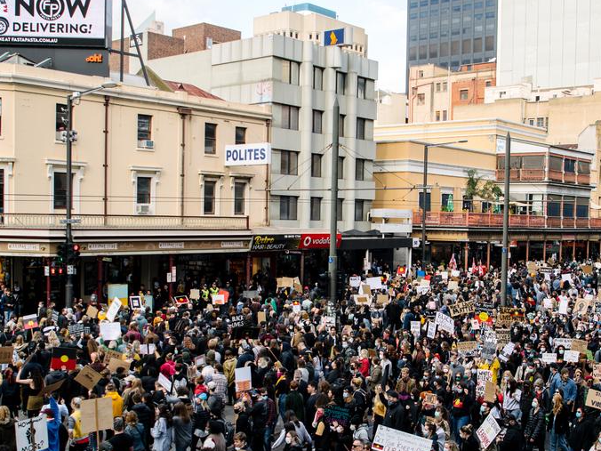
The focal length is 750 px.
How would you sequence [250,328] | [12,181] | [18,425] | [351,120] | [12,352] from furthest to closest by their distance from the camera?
1. [351,120]
2. [12,181]
3. [250,328]
4. [12,352]
5. [18,425]

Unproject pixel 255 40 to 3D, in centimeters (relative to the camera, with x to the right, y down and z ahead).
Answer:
(-262, -1094, 4431)

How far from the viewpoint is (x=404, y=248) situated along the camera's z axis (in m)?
52.6

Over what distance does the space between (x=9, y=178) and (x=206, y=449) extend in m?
25.4

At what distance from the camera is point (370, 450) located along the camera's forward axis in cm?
1302

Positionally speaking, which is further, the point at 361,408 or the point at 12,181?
the point at 12,181

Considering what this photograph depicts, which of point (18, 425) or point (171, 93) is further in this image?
point (171, 93)

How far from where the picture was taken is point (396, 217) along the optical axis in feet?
168

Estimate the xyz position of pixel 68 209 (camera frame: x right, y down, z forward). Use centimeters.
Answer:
(-806, -56, 2669)

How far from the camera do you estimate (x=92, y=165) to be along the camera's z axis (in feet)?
119

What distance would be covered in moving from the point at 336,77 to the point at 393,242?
10938 millimetres

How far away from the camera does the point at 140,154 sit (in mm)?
37864

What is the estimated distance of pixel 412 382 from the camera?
16116 millimetres

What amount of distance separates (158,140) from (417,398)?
2543 cm

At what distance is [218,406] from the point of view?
15269mm

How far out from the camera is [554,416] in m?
16.0

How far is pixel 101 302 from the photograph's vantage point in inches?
1360

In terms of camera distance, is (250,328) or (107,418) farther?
(250,328)

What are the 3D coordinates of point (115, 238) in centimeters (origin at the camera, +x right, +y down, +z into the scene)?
(-825, 59, 3413)

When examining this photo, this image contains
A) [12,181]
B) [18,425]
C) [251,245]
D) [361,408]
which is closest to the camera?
[18,425]

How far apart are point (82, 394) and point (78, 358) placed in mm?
2650

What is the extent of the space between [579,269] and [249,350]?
31094 millimetres

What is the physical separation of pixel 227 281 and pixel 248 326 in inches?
635
